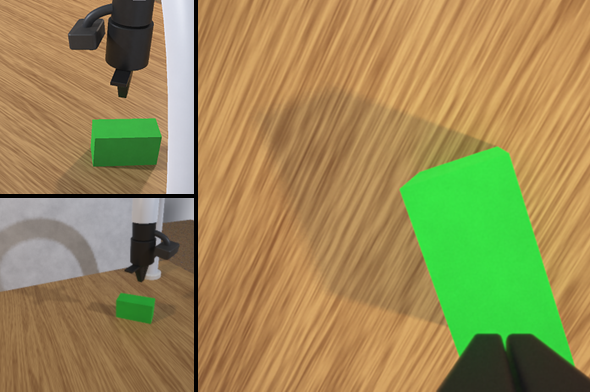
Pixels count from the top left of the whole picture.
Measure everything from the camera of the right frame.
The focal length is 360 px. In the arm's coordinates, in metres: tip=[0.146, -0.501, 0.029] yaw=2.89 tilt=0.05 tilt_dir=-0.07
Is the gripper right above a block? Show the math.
Block: pixel (482, 251)
Going straight down, the gripper lands at: (489, 264)
Offset right in the image: about -0.002 m
Offset up in the image: about 0.006 m
Image right, in the arm's axes = (cos(yaw), sin(yaw)) = (cos(2.89), sin(2.89)) = (-0.969, 0.249)
Image up, in the arm's axes = (-sin(yaw), cos(yaw)) = (-0.249, -0.969)
Move = offset right * image right + offset up * image up = -0.002 * (-0.969, 0.249) + 0.006 * (-0.249, -0.969) = (0.000, -0.006) m
New position = tip + move = (0.146, -0.501) + (0.000, -0.006) = (0.146, -0.507) m
Distance to move = sqrt(0.000^2 + (-0.006)^2) = 0.006 m
Lined up (within 0.02 m)? 0.006 < 0.02, so yes
